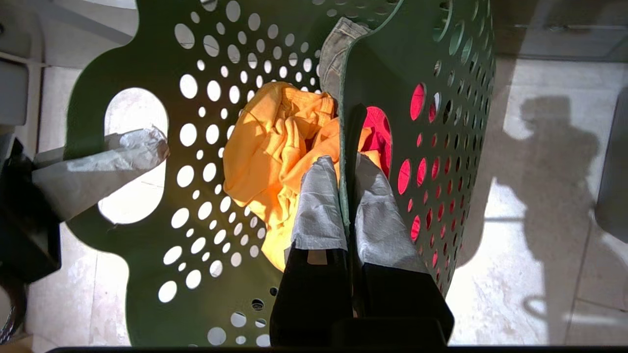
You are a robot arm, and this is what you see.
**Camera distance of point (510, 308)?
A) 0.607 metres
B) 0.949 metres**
A

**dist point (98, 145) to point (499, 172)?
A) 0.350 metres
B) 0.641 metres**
B

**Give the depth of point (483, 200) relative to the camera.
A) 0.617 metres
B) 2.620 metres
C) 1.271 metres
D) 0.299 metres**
A

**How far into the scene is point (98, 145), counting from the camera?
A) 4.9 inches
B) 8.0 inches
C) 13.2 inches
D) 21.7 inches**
B

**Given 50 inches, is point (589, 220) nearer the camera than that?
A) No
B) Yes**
B

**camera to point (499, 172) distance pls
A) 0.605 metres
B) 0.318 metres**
A

